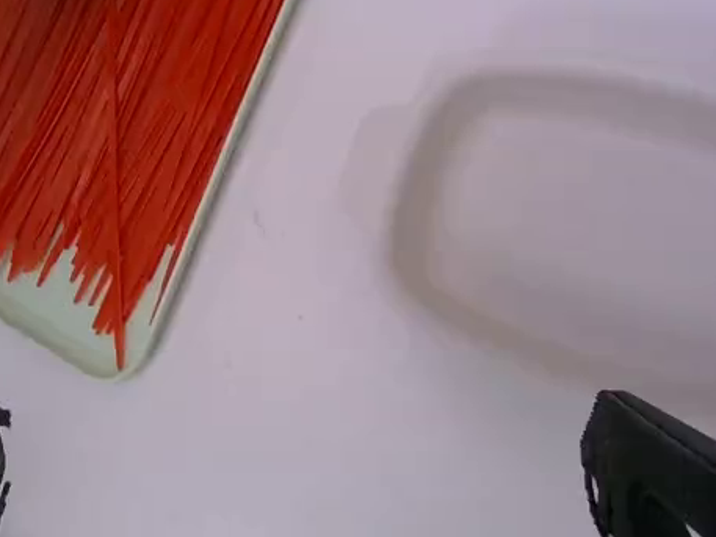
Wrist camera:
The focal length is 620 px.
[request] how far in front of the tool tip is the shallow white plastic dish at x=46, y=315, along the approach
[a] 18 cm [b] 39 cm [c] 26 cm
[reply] c
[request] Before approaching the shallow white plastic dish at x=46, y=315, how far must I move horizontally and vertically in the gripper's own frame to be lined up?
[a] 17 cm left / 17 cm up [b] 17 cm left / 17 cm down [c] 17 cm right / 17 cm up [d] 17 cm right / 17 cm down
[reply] b
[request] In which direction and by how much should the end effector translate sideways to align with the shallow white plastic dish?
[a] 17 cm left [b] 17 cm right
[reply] a
